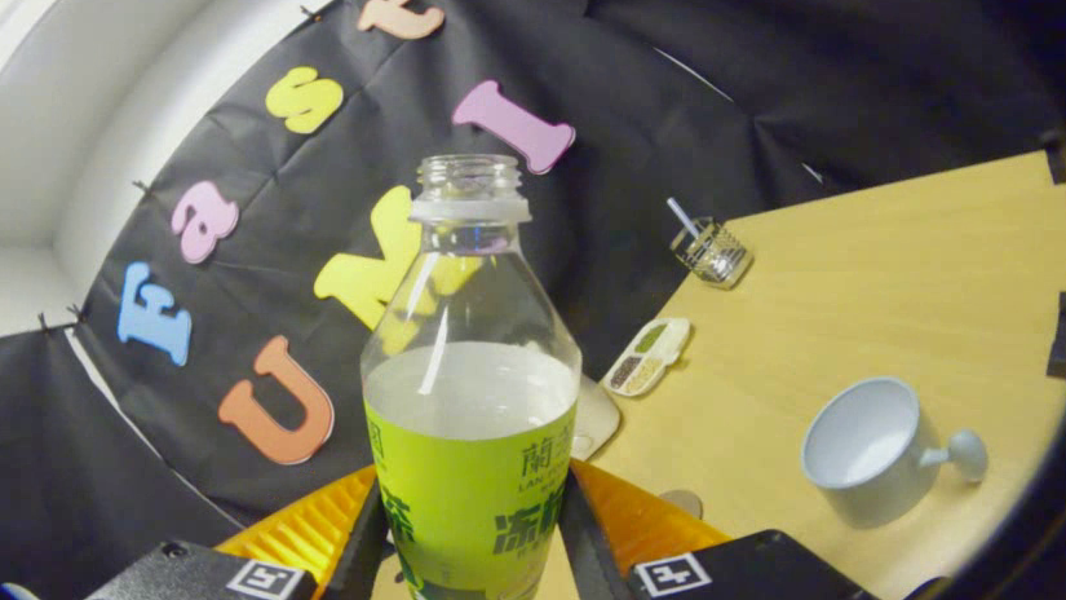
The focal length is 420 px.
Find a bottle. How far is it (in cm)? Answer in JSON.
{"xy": [473, 354], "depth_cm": 9.3}
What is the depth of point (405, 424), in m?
0.09
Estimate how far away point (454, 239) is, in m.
0.10
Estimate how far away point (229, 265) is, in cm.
88.3
